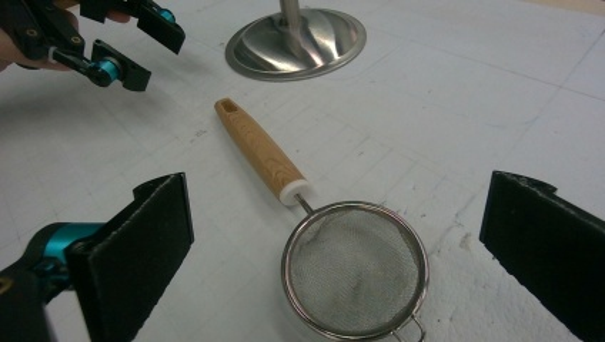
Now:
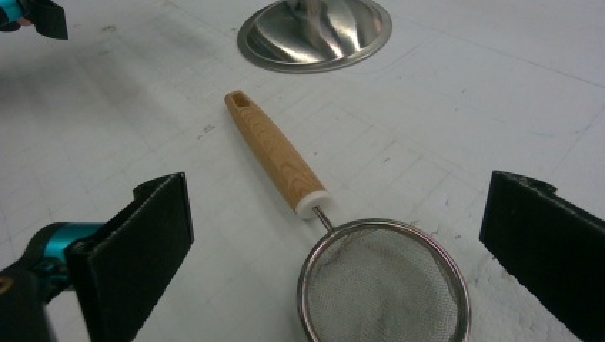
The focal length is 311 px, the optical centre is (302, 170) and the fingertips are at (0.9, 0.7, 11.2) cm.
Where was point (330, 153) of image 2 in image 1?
[310, 149]
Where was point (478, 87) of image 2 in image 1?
[443, 88]
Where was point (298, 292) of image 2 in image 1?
[283, 267]
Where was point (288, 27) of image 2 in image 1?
[272, 40]
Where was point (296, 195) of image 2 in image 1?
[280, 184]
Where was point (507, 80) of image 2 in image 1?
[467, 80]
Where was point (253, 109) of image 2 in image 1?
[240, 113]
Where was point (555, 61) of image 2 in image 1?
[509, 63]
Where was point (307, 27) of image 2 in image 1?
[289, 40]
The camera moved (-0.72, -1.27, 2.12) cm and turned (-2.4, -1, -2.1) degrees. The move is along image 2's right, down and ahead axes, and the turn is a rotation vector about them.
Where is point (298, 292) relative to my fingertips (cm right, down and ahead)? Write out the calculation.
Match in image 1: (283, 267)
Lens distortion: small
Without the rotation = (283, 267) rotated by (2.4, 1, 2.1) degrees = (285, 252)
Shift in y = 252 - 292 = -40 px
Pixels from centre = 252 - 170 = 82 px
Depth = (focal length * move down - pixels from centre * move ahead) / shift = (311 * (-1.27) - 82 * 2.12) / (-40) = (-394.97 - 173.84) / (-40) = -568.81 / (-40) = 14.2 cm
Right of the camera = (x - centre x) * depth / focal length = (298 - 302) * 14.2 / 311 = -0.2 cm
Down from the camera = (y - centre y) * depth / focal length = (292 - 170) * 14.2 / 311 = 5.6 cm
Offset = (right, down, depth) - fingertips = (-0.2, 5.6, 14.2) - (0.9, 0.7, 11.2) = (-1.1, 4.9, 3.0) cm
Between the fingers? no
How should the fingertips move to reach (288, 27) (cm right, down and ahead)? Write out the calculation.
Match in image 1: (272, 40)
Lens distortion: small
Without the rotation = (272, 40) rotated by (2.4, 1, 2.1) degrees = (282, 24)
Shift in x = 282 - 288 = -6 px, too small to triangulate
Depth by eye ~ 29.1 cm
Right of the camera ~ -1.2 cm
Down from the camera ~ -13.5 cm
Offset = (right, down, depth) - fingertips = (-1.2, -13.5, 29.1) - (0.9, 0.7, 11.2) = (-2.1, -14.2, 17.9) cm
Between the fingers? no
